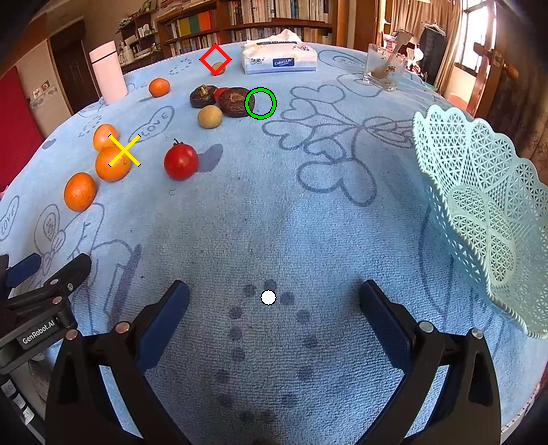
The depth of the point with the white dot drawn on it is 0.11 m.
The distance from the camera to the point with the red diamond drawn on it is 0.35 m.
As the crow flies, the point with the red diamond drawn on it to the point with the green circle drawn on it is 0.27 m.
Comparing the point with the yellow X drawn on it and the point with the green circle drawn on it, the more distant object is the point with the green circle drawn on it.
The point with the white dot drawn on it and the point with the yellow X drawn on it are 0.19 m apart.
